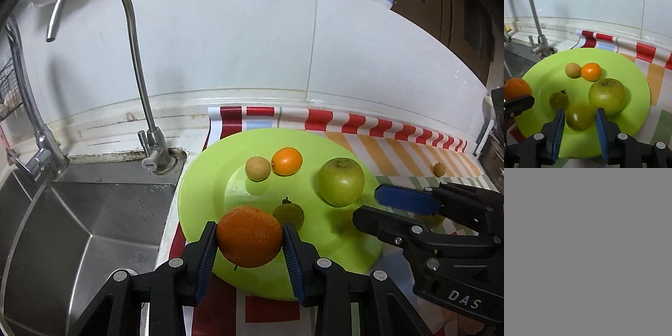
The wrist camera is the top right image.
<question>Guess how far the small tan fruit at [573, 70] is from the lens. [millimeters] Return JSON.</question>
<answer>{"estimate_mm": 229}</answer>
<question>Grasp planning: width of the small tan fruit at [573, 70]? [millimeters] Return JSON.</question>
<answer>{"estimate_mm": 28}</answer>
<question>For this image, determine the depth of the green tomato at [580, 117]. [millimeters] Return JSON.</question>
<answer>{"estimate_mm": 108}</answer>
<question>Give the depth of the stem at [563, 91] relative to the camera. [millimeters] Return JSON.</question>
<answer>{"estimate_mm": 193}</answer>
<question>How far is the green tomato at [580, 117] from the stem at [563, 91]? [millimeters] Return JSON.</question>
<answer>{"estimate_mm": 90}</answer>
